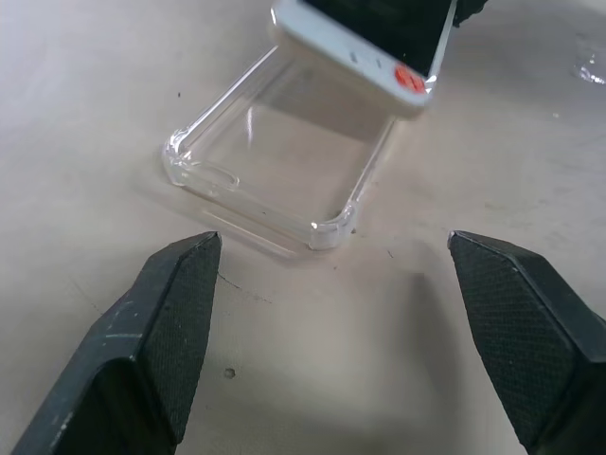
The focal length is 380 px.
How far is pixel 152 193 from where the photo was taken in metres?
0.113

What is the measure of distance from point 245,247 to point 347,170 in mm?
43

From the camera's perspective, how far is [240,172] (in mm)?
119

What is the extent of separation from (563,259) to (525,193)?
0.026 meters

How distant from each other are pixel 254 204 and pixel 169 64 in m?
0.072

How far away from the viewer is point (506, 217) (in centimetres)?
12.3

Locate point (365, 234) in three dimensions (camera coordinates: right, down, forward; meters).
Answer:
(0.019, 0.002, 0.116)

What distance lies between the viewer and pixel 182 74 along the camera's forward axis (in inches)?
5.52

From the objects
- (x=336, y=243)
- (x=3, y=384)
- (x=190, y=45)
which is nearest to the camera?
(x=3, y=384)

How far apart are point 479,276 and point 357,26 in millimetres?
83

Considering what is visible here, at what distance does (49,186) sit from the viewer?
0.110 metres

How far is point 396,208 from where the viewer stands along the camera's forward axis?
0.399ft

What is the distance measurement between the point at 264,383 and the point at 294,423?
0.011 m

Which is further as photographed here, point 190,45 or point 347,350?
point 190,45

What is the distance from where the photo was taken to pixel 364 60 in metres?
0.110

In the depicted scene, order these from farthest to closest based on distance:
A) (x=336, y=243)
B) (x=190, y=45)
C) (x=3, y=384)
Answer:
1. (x=190, y=45)
2. (x=336, y=243)
3. (x=3, y=384)

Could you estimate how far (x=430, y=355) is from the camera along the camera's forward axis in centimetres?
9.7

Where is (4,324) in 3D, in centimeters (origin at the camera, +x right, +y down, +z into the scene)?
(-7.2, 2.3, 8.9)

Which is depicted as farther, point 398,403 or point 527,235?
point 527,235

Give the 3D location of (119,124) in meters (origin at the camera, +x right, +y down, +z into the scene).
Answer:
(-0.062, -0.035, 0.125)

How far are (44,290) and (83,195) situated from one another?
3.0 centimetres

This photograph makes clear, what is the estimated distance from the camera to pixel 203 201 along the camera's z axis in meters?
0.114
